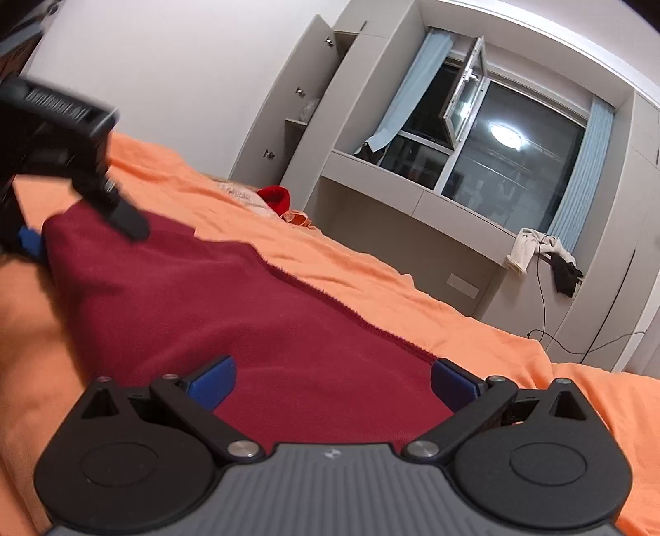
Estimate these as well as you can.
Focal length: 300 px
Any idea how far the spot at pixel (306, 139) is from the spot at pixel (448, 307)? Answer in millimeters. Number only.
1832
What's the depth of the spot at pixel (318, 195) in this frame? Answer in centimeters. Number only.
213.9
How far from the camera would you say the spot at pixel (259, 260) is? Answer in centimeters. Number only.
37.3
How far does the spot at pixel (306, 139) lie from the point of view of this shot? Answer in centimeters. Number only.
203.4
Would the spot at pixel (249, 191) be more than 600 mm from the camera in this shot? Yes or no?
yes
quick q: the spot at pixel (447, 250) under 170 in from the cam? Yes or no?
yes
